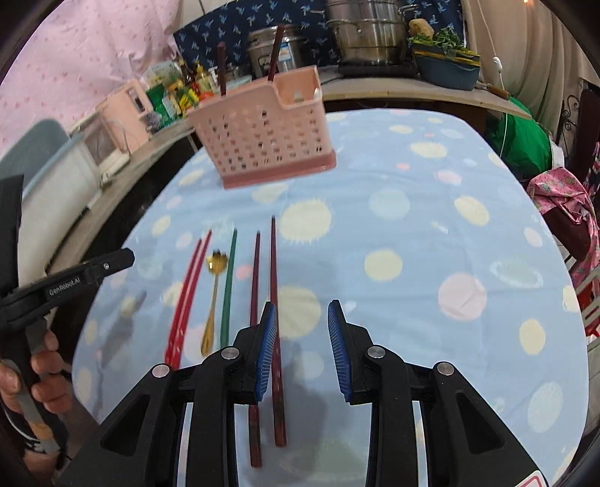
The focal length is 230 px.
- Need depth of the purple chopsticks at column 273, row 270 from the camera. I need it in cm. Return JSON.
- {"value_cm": 23.3}
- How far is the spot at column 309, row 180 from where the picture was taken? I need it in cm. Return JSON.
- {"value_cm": 31.0}
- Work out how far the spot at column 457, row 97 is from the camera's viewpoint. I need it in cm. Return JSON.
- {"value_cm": 41.7}
